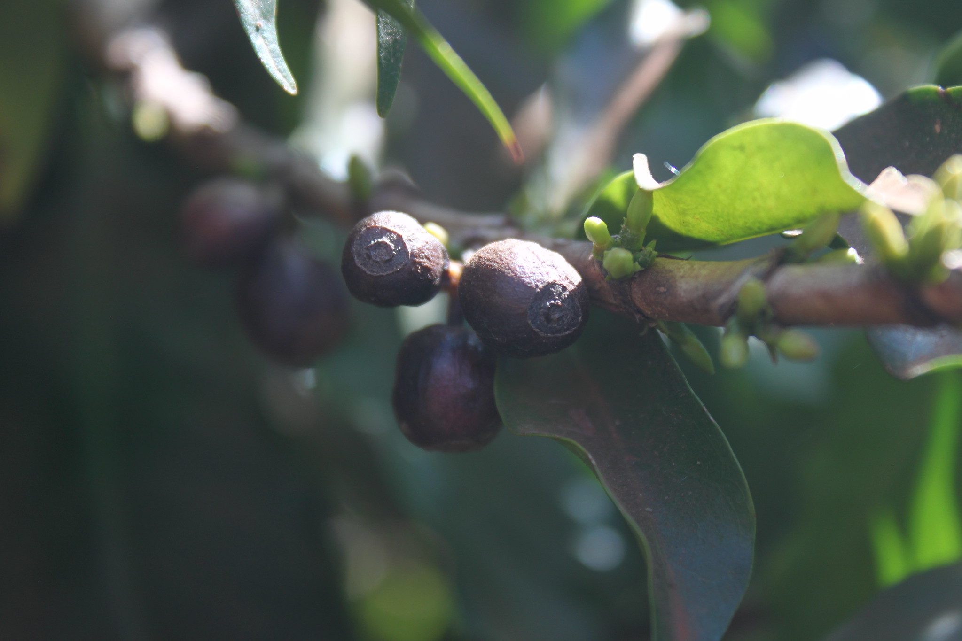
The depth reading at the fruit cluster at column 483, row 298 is 96 millimetres.
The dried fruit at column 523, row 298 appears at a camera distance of 94 millimetres.
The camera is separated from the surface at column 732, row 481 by 99 millimetres.
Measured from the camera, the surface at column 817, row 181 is 84 millimetres away.
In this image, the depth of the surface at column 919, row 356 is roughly 102 millimetres.
